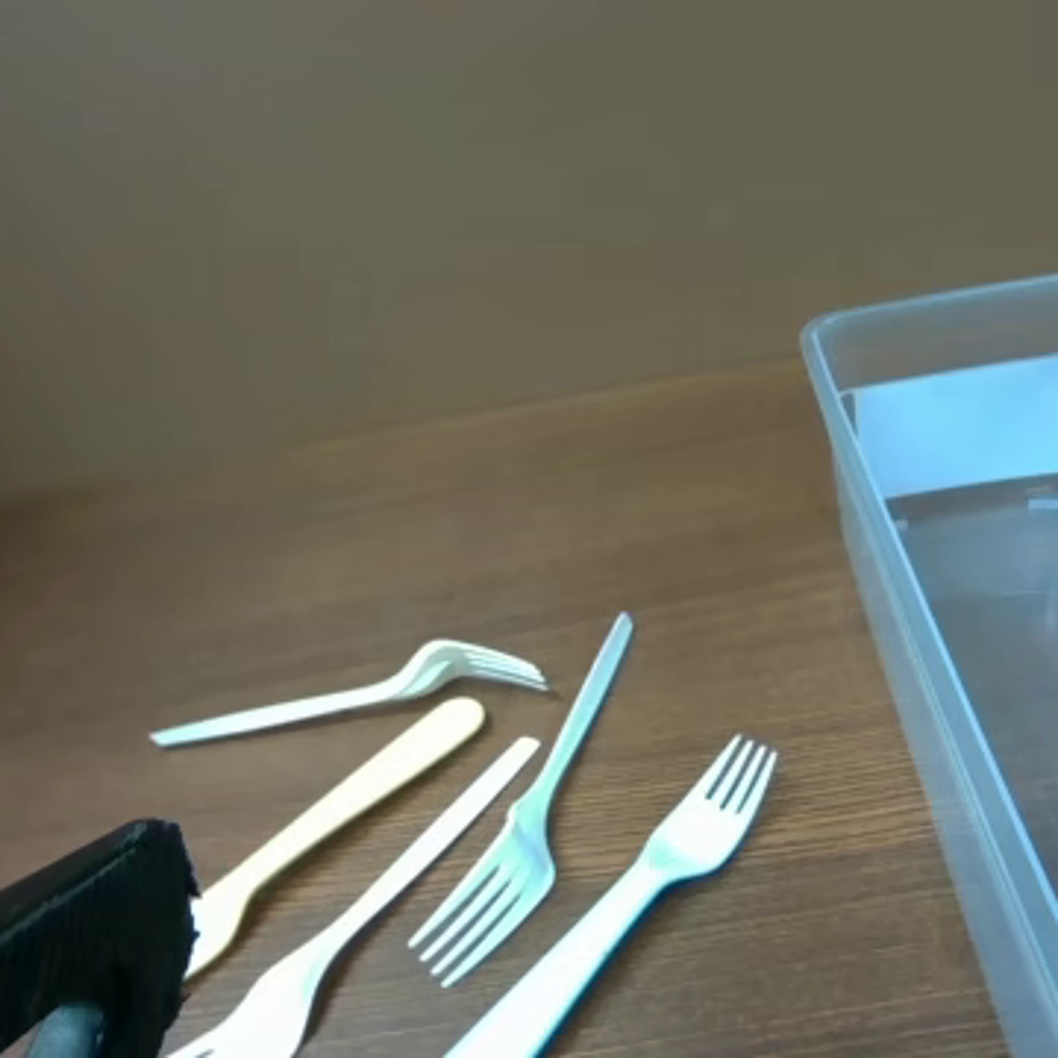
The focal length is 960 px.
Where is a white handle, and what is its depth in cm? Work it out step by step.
Location: (445, 730)
Endpoints: (230, 889), (477, 704)
Size in the image = sqrt((477 - 230)^2 + (889 - 704)^2) = 309 px
Real size: about 10.6 cm
Depth = focal length * real size / size in the image = 960 * 10.6 / 309 = 32.9 cm
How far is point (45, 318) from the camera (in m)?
0.58
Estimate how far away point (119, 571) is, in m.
0.53
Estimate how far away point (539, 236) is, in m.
0.56
